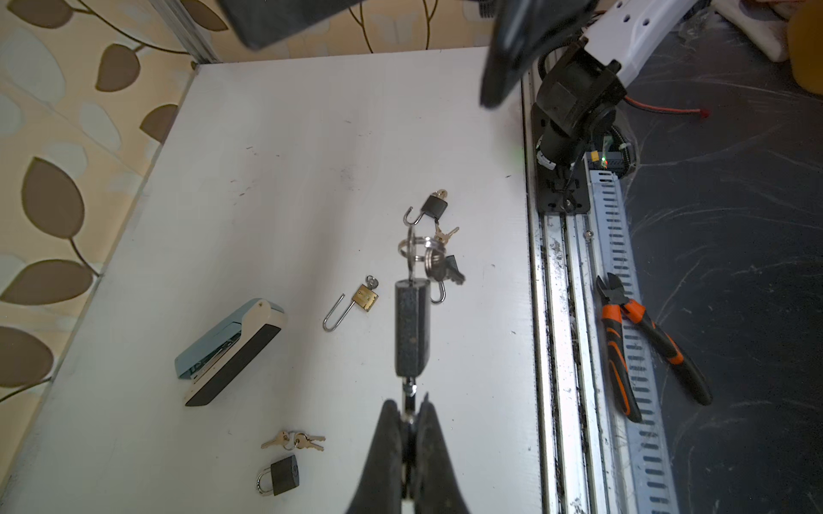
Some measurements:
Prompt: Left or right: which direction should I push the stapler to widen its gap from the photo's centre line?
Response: Left.

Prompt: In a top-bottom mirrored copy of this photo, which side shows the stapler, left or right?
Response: Left.

